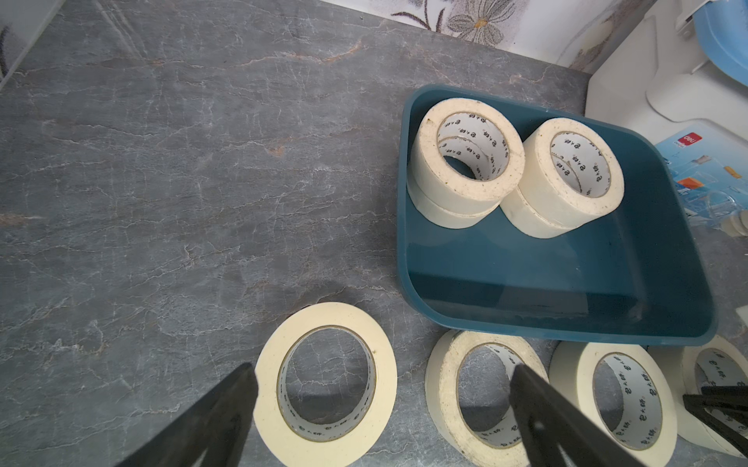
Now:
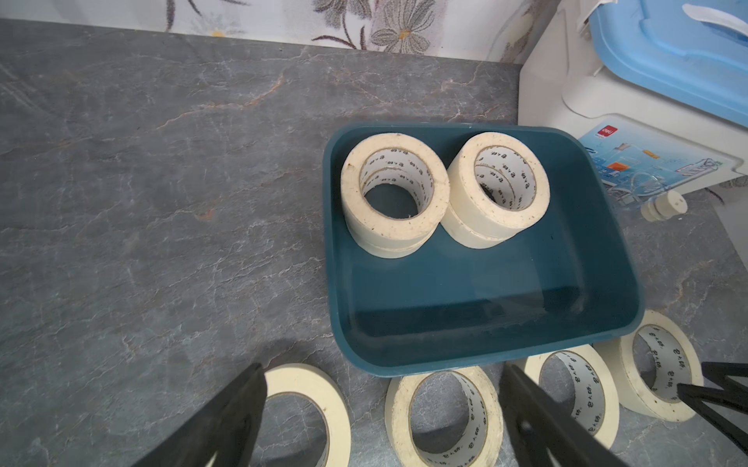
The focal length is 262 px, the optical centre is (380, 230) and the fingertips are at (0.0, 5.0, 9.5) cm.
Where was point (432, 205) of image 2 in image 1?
[506, 174]
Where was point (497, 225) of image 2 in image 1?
[568, 208]
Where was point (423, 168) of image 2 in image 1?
[499, 138]
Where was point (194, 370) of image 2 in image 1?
[246, 291]
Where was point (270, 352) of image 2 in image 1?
[319, 291]
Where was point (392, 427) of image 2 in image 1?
[439, 387]
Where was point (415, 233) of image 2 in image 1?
[487, 196]
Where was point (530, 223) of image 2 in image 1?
[603, 212]
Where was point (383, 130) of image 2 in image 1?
[463, 96]
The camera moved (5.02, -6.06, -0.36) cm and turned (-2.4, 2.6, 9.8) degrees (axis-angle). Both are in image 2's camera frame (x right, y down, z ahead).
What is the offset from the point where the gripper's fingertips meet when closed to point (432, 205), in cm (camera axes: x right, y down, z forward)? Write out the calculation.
Same point in image 1: (506, 174)
Lens distortion: small
Without the rotation = (506, 174) rotated by (2.4, -2.6, -9.8) degrees = (481, 144)
Shift in y = 144 - 205 = -61 px
Pixels from centre = 144 - 230 = -86 px
Depth = (focal length × move down - pixels from centre × move ahead) / shift = (262 × (-6.06) - (-86) × (-0.36)) / (-61) = (-1587.72 - 30.96) / (-61) = -1618.68 / (-61) = 26.5 cm
Right of the camera = (x - centre x) × depth / focal length = (432 - 380) × 26.5 / 262 = 5.3 cm
Down from the camera = (y - centre y) × depth / focal length = (205 - 230) × 26.5 / 262 = -2.5 cm
From the fingertips = (right, down, depth) - fingertips = (5.3, -2.5, 26.5) - (0.0, 5.0, 9.5) = (5.3, -7.5, 17.0) cm
Between the fingers? no
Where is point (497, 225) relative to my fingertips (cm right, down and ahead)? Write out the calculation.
Same point in image 1: (568, 208)
Lens distortion: small
Without the rotation = (568, 208) rotated by (2.4, -2.6, -9.8) degrees = (545, 168)
Shift in y = 168 - 225 = -57 px
Pixels from centre = 168 - 230 = -62 px
Depth = (focal length × move down - pixels from centre × move ahead) / shift = (262 × (-6.06) - (-62) × (-0.36)) / (-57) = (-1587.72 - 22.32) / (-57) = -1610.04 / (-57) = 28.2 cm
Right of the camera = (x - centre x) × depth / focal length = (497 - 380) × 28.2 / 262 = 12.6 cm
Down from the camera = (y - centre y) × depth / focal length = (225 - 230) × 28.2 / 262 = -0.5 cm
From the fingertips = (right, down, depth) - fingertips = (12.6, -0.5, 28.2) - (0.0, 5.0, 9.5) = (12.6, -5.5, 18.7) cm
Between the fingers? no
